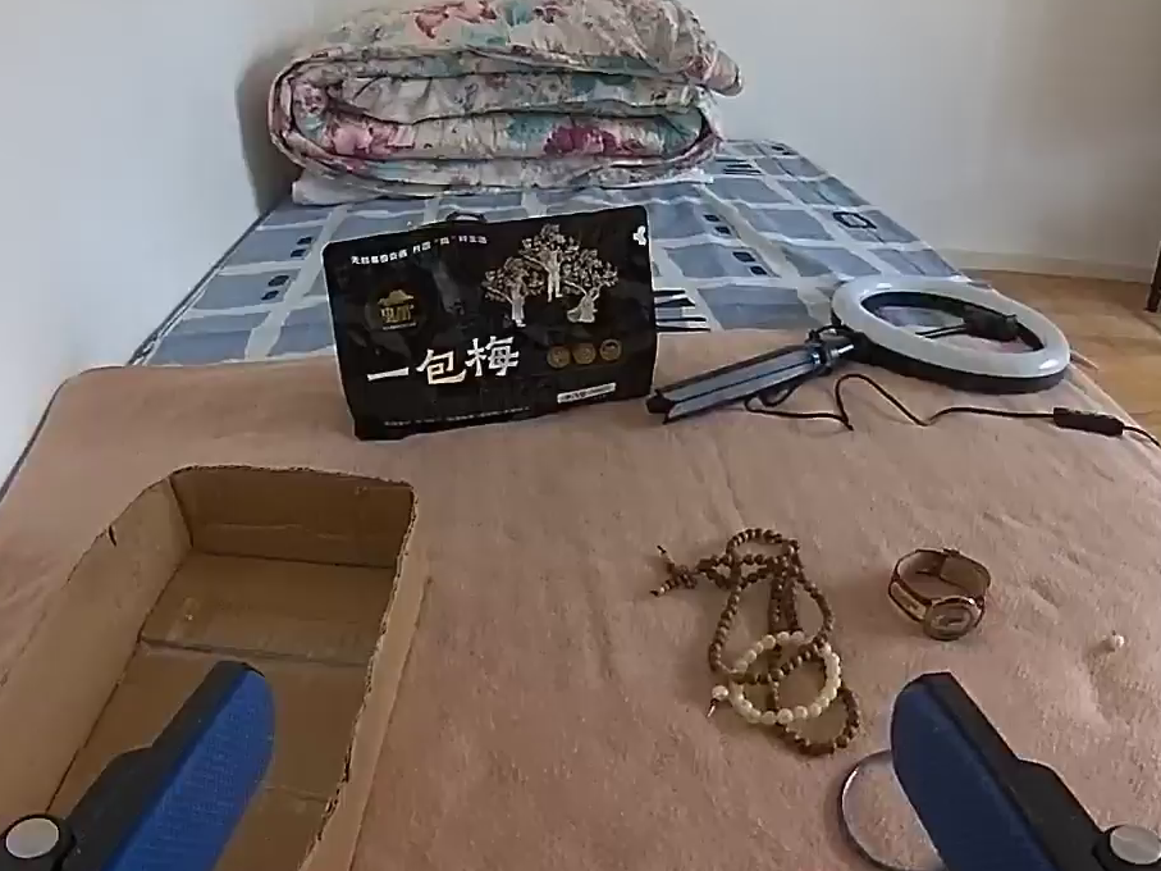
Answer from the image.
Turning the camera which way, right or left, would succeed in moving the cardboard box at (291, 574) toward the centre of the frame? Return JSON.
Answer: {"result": "left"}
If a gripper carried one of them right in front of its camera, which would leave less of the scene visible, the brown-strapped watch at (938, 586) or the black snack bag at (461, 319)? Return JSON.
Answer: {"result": "the black snack bag"}
